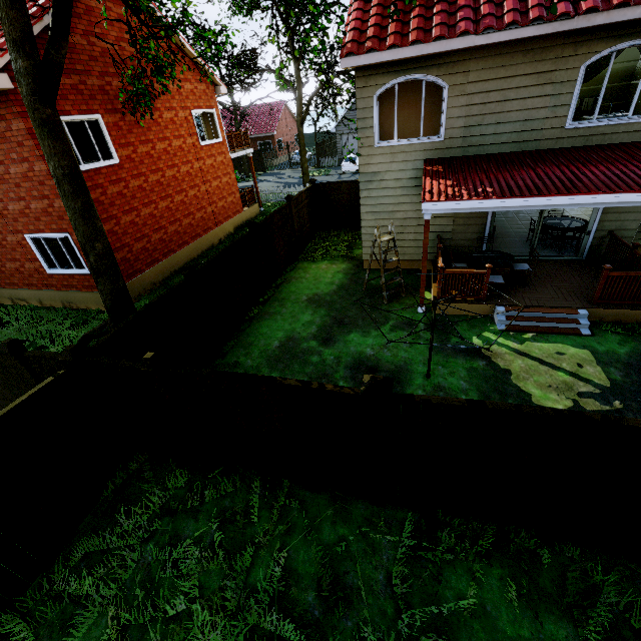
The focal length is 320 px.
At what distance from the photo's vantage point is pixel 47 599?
440 cm

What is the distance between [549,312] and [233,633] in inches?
350

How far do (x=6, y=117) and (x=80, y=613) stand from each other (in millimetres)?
11293

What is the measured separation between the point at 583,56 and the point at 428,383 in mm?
8675

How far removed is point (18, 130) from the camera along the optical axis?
8.52 m

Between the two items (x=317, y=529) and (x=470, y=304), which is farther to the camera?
(x=470, y=304)

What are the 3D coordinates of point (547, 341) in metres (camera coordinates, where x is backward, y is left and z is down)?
(-7.65, -5.42, 0.49)

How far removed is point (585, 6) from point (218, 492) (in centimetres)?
1228

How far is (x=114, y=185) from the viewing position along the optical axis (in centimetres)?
1094

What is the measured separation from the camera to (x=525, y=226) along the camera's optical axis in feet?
42.5

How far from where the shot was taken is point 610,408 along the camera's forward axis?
5.93m

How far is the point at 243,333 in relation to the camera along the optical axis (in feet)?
30.9

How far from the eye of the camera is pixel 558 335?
307 inches

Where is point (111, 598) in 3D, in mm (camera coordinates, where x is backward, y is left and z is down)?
(-4211, 2744, 3652)

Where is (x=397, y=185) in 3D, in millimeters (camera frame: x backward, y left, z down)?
(-10312, -2465, -4334)

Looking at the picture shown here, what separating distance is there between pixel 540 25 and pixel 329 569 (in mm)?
11477

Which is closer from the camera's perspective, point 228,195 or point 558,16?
point 558,16

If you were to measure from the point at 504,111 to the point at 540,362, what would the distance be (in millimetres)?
6709

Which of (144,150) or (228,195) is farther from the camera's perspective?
(228,195)

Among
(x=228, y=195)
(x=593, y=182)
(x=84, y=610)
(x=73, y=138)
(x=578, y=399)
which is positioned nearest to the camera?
(x=84, y=610)

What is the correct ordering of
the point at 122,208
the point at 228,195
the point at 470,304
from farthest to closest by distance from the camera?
the point at 228,195
the point at 122,208
the point at 470,304

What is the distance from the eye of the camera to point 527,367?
7020 millimetres

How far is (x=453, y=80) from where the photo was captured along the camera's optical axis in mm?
8539
